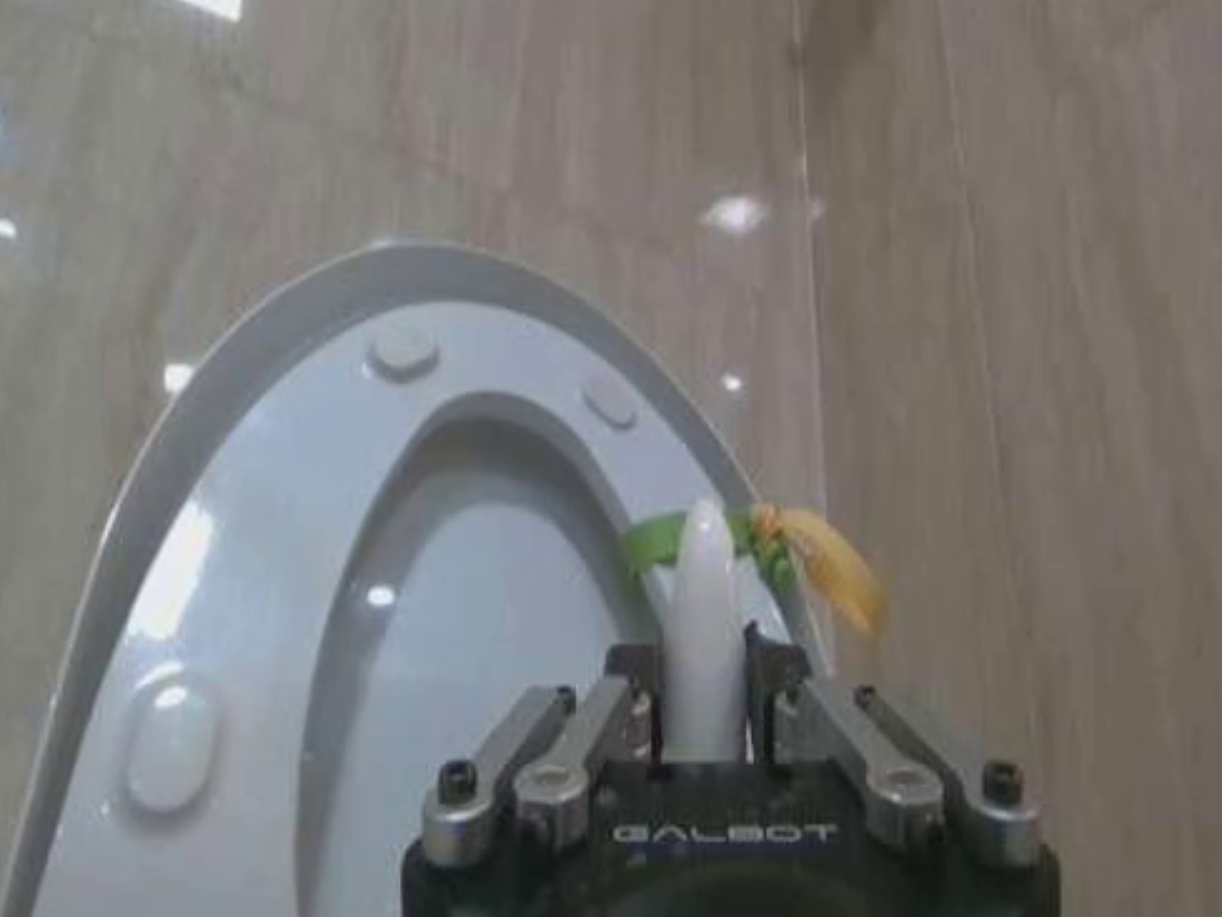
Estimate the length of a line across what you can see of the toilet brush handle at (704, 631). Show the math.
True span ≈ 1.9 cm
Opposite edges: (662, 631), (742, 631)
Span in pixels = 742 - 662 = 80 px
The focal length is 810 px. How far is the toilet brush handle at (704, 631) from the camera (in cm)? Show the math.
Depth = focal length · true span / span in pixels = 810 · 1.9 / 80 = 19.2 cm
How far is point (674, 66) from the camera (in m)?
1.082
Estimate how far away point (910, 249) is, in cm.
94.0
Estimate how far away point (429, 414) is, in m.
0.473
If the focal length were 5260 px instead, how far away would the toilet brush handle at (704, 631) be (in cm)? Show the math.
Depth = focal length · true span / span in pixels = 5260 · 1.9 / 80 = 124.9 cm
